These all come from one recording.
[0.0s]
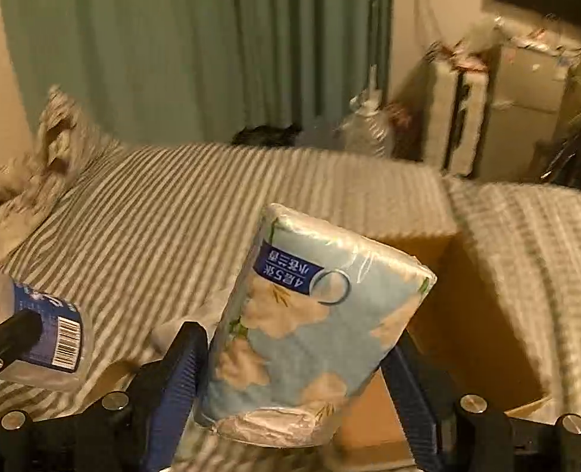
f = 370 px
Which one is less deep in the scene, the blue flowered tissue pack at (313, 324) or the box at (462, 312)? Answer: Pretty sure it's the blue flowered tissue pack.
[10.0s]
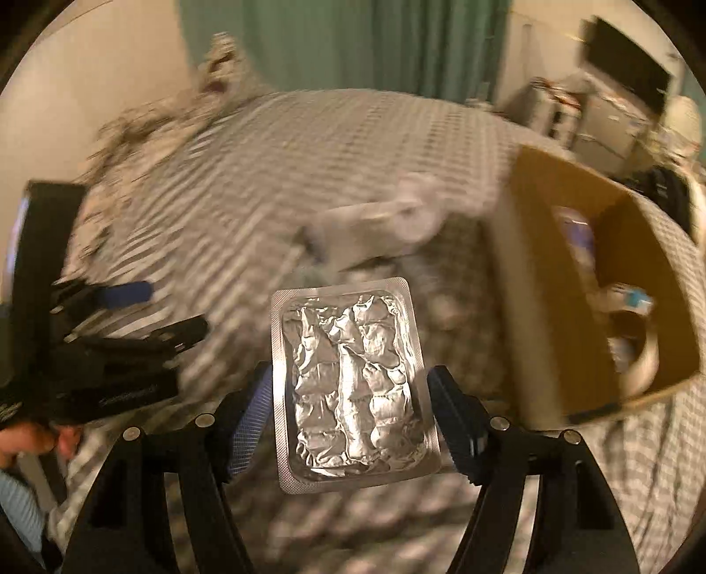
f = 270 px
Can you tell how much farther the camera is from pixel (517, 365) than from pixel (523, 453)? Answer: Something like 107 millimeters.
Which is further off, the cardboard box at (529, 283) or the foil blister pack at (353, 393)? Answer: The cardboard box, I'd say.
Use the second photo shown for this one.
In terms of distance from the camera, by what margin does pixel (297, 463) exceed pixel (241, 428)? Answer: Depth difference is 25 millimeters.
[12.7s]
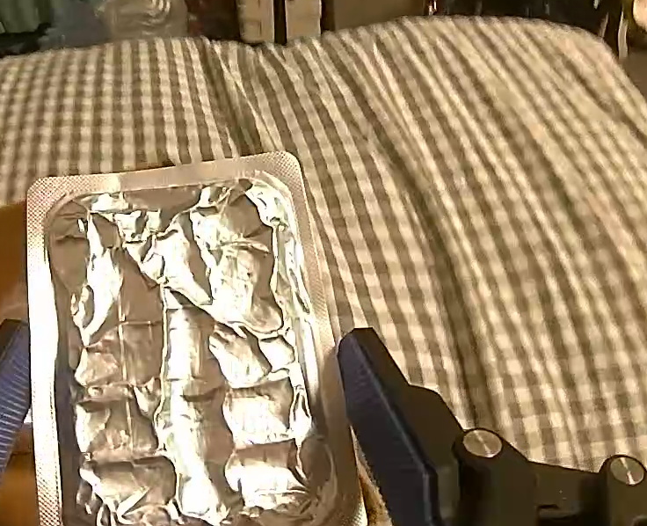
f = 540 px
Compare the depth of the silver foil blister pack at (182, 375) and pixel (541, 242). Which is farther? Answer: Pixel (541, 242), I'd say.
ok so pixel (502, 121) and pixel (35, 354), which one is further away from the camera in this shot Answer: Probably pixel (502, 121).
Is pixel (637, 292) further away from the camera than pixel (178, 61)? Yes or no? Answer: no
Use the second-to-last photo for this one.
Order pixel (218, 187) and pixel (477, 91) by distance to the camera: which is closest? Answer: Pixel (218, 187) is the nearer one.
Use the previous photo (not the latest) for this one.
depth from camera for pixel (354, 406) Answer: Roughly 112 millimeters from the viewpoint.
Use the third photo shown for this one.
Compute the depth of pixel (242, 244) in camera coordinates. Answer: Close to 133 millimeters.
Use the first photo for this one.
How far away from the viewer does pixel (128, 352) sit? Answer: 421 millimeters, roughly.
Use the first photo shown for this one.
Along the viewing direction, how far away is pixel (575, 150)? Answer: About 1019 millimeters from the camera.
